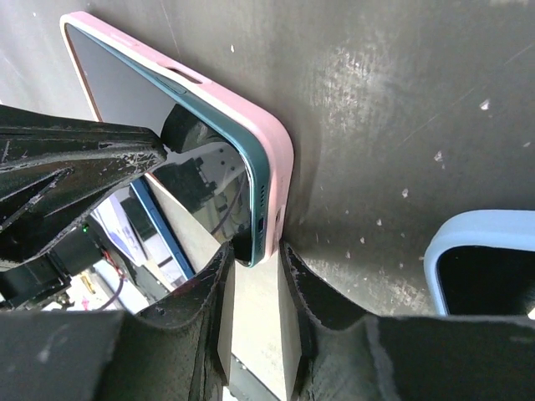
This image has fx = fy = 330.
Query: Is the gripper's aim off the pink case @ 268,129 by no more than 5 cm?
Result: No.
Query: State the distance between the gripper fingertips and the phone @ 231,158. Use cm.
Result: 5 cm.
